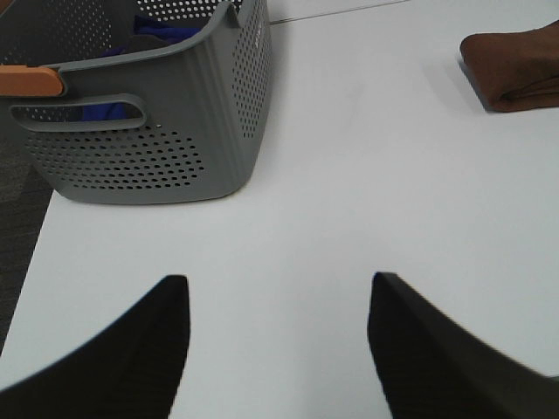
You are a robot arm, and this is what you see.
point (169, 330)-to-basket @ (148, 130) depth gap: 11.1 inches.
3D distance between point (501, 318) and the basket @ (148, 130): 13.3 inches.
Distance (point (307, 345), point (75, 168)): 11.2 inches.
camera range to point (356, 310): 14.8 inches.
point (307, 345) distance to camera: 14.3 inches.
